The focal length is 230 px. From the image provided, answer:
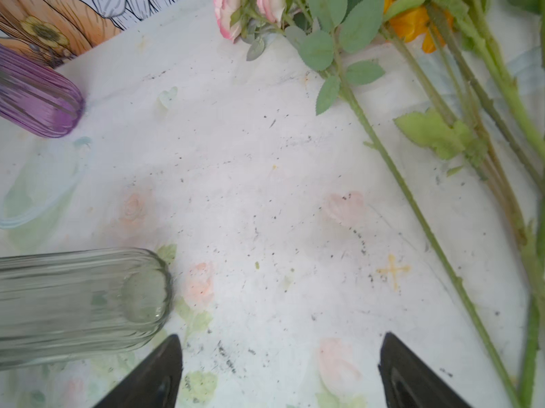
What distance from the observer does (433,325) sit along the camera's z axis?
0.168 meters

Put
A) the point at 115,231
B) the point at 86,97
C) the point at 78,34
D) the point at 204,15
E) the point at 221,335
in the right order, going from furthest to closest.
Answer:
the point at 78,34, the point at 86,97, the point at 204,15, the point at 115,231, the point at 221,335

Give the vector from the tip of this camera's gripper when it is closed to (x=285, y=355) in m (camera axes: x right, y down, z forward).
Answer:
(0.010, 0.075, 0.112)

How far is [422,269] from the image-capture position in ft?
0.589

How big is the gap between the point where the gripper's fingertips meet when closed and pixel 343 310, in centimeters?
12.4

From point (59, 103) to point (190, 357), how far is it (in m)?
0.436

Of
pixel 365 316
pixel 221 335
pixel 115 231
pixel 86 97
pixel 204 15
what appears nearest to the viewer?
pixel 365 316

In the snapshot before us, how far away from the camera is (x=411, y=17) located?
20.9cm

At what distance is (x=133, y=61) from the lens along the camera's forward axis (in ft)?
1.327

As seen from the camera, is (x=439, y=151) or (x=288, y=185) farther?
(x=288, y=185)

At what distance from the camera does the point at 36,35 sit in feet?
1.550

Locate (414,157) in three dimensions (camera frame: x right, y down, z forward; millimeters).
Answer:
(127, -38, 202)

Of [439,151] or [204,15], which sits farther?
[204,15]

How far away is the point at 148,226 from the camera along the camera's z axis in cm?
30.5

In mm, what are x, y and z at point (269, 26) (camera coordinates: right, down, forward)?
(-3, -207, 298)

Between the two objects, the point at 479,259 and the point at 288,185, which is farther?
the point at 288,185

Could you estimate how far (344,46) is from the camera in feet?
0.674

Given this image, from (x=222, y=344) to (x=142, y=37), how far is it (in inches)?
18.38

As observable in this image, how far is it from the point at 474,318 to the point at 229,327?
8.23 inches

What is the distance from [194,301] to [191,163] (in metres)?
0.158

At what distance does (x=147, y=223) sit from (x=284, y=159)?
7.77 inches

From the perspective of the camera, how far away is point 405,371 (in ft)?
0.221

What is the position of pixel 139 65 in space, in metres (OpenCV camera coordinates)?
(-0.216, -0.212, 0.395)

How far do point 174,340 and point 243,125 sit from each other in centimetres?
24.1

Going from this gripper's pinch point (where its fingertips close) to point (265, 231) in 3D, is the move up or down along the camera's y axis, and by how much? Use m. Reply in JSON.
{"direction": "up", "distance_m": 0.028}

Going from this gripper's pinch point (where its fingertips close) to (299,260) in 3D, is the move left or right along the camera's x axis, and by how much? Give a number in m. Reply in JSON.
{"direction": "right", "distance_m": 0.024}

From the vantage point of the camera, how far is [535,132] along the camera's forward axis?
0.536 feet
